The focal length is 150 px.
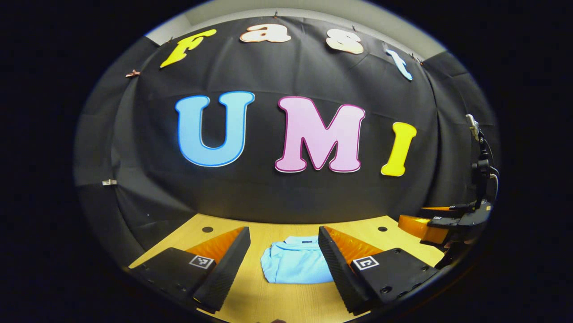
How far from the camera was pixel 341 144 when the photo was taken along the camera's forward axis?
501 millimetres

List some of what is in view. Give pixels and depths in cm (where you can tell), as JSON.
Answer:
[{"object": "shirt", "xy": [295, 265], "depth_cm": 35.6}, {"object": "bench", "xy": [251, 298]}]

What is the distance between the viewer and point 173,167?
0.48 m

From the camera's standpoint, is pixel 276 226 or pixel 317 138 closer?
pixel 317 138

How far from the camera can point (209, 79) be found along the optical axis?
418mm

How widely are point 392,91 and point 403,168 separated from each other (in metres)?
0.44

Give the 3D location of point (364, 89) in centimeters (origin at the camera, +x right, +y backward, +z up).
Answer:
(34.1, -46.8, 36.4)

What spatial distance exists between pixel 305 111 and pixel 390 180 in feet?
1.78

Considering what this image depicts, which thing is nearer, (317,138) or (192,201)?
(317,138)

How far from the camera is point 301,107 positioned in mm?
469

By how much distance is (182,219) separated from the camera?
57.0 cm

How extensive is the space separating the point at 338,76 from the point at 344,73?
4.1 centimetres

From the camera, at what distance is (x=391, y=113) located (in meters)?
0.49

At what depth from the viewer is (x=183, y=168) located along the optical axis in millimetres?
486

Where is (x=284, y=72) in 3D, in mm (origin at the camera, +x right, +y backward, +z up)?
(-1, -440, 400)

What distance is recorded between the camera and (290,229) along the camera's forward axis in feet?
1.94

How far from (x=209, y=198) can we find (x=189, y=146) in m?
0.27
